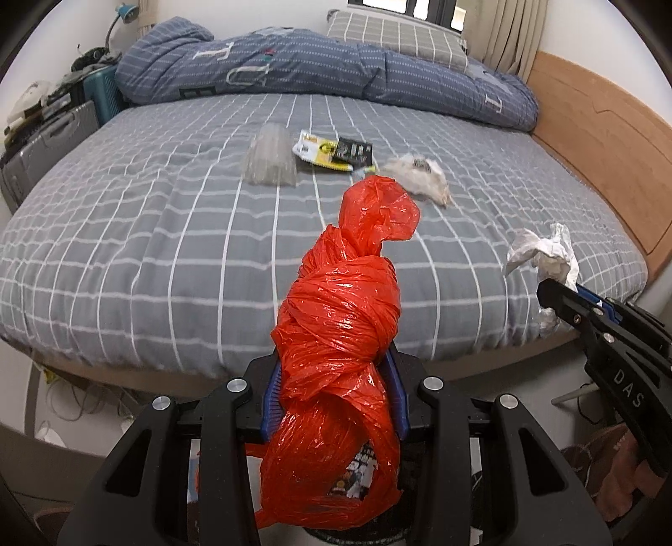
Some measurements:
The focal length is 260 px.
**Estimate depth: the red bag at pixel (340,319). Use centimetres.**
8.7

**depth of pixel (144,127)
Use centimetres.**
48.3

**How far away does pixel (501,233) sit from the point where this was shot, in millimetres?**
301

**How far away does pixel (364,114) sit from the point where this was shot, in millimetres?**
627

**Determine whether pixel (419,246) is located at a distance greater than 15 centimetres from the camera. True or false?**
True

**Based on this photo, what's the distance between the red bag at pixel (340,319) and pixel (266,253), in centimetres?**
15.5

